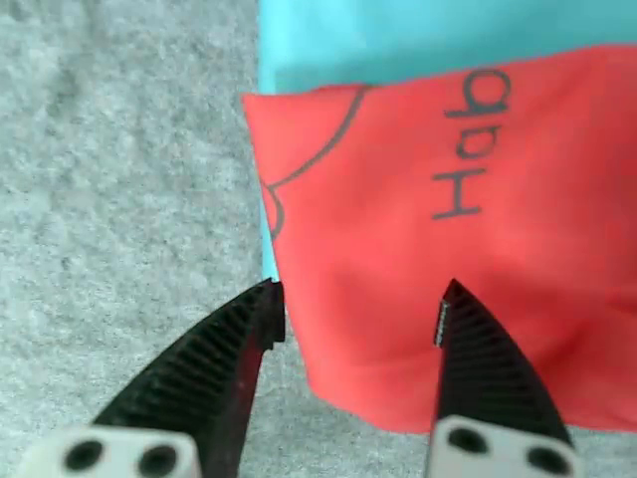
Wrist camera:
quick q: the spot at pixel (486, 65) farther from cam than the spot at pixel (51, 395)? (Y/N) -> N.
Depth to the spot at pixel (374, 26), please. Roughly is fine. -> 13 cm.
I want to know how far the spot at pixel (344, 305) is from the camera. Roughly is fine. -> 16 cm.
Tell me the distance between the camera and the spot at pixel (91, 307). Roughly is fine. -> 21 cm.
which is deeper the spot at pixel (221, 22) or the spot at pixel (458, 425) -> The spot at pixel (221, 22).
